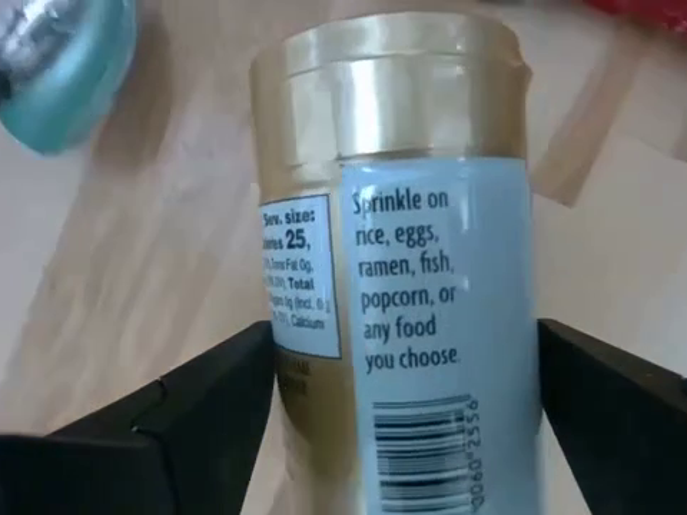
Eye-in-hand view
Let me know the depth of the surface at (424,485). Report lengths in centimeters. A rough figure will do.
8 centimeters

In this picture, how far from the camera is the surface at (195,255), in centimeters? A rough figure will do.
13 centimeters

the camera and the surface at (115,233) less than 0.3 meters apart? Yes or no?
yes

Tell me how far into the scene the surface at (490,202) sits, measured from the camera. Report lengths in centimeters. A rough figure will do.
8 centimeters

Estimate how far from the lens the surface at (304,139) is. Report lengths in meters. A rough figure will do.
0.08 meters

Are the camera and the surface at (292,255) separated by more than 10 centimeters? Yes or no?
no

